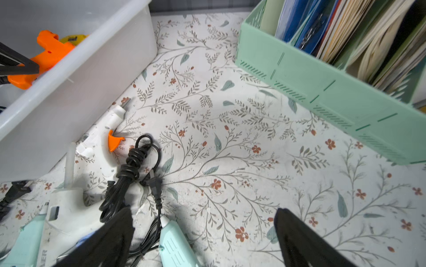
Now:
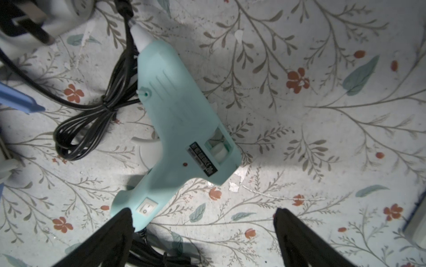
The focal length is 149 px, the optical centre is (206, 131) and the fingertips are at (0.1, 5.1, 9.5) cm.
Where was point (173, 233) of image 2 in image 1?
out of view
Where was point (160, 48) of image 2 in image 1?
[171, 227]
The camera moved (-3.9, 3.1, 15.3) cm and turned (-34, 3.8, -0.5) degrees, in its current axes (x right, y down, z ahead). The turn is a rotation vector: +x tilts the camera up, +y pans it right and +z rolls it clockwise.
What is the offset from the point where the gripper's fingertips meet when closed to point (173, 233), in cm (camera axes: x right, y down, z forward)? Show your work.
Match in image 1: out of view, so can't triangulate
Estimated depth ≈ 15.1 cm
Right of the camera ≈ -3.3 cm
Down from the camera ≈ 9.6 cm
Offset = (right, down, depth) − fingertips = (-3.3, 9.6, 15.1) − (0.1, 5.1, 9.5) = (-3.4, 4.5, 5.6) cm
Would closing now pinch that exact spot? no
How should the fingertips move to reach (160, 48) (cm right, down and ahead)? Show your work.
Match in image 1: (171, 227)
Lens distortion: small, but non-square pixels can throw off triangulation
Estimated depth ≈ 8.6 cm
Right of the camera ≈ -2.7 cm
Down from the camera ≈ -4.4 cm
Offset = (right, down, depth) − fingertips = (-2.7, -4.4, 8.6) − (0.1, 5.1, 9.5) = (-2.8, -9.5, -0.9) cm
Would closing now pinch that exact spot? no
